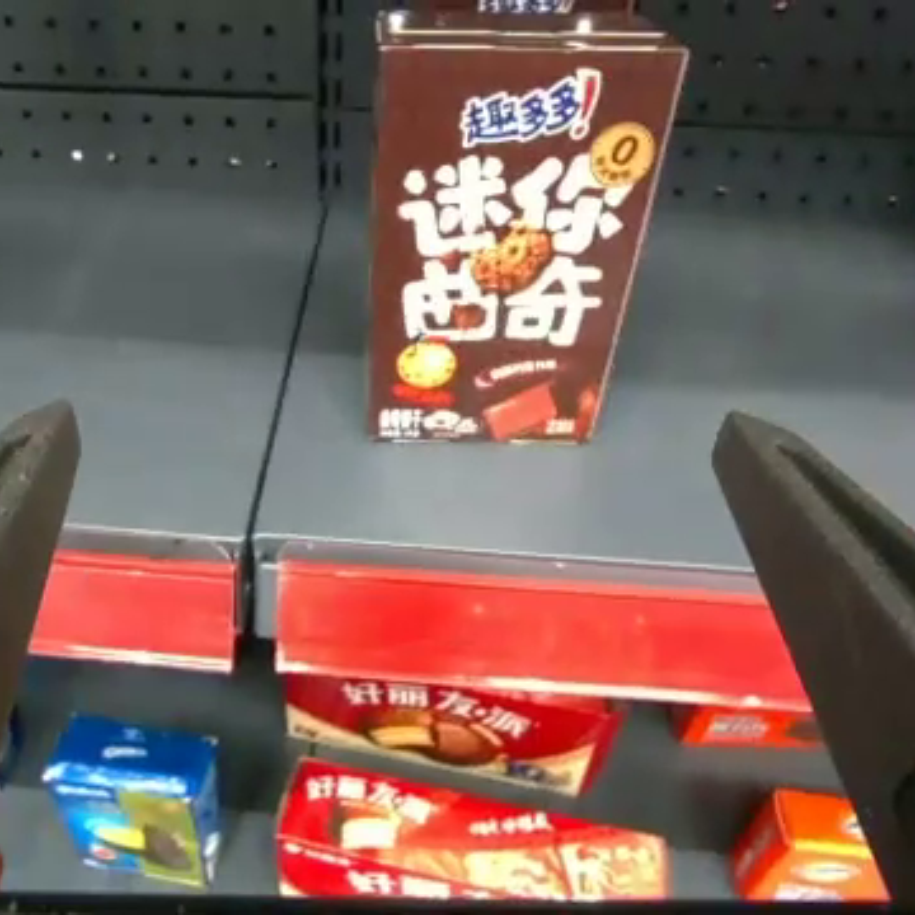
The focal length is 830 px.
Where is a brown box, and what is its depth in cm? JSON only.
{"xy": [527, 105], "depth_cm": 24.0}
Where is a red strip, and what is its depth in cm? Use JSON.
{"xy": [135, 608], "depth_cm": 29.2}
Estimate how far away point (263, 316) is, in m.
0.396
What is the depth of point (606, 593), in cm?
27.4
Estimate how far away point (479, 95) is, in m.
0.239
